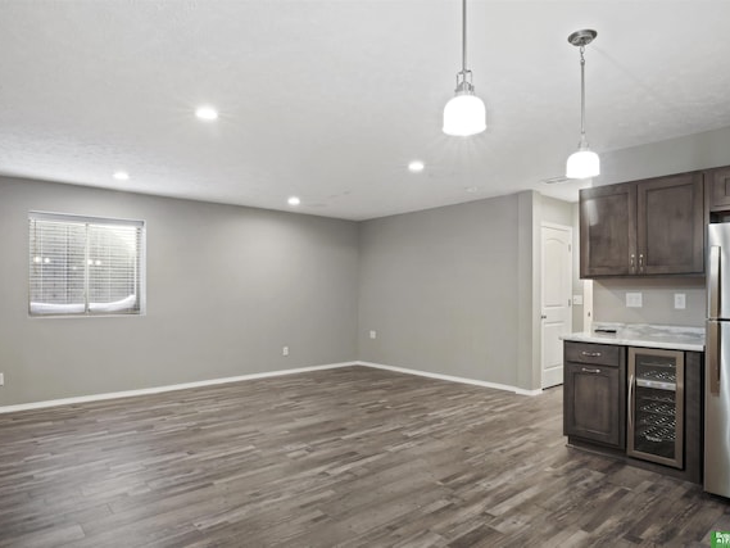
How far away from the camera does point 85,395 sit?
5.47 metres

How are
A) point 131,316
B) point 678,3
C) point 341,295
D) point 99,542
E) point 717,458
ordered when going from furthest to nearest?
point 341,295
point 131,316
point 717,458
point 99,542
point 678,3

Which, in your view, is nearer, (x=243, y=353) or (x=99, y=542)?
(x=99, y=542)

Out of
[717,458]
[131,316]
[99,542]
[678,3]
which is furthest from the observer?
[131,316]

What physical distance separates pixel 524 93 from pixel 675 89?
3.03 ft

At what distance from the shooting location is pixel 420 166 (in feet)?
15.5

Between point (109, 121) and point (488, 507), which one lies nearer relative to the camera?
point (488, 507)

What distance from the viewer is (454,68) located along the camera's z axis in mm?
2627

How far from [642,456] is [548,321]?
2786mm

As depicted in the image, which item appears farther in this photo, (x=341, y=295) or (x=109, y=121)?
(x=341, y=295)

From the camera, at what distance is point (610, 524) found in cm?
265

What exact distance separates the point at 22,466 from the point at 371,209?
17.1 feet

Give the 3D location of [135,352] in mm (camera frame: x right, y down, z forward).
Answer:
(-2900, 988, 5867)

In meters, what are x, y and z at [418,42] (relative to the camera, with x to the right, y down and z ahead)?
(0.27, -1.17, 2.36)

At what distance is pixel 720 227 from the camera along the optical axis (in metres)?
2.98

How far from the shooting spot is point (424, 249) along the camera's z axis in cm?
721

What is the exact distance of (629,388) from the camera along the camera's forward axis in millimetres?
3534

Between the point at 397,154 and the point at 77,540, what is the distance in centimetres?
360

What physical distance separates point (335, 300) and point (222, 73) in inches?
219

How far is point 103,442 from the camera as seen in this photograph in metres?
4.00

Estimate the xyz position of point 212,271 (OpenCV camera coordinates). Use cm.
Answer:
(-215, -4, 655)

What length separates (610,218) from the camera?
3.98 metres

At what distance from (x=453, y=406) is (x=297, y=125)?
3474 mm
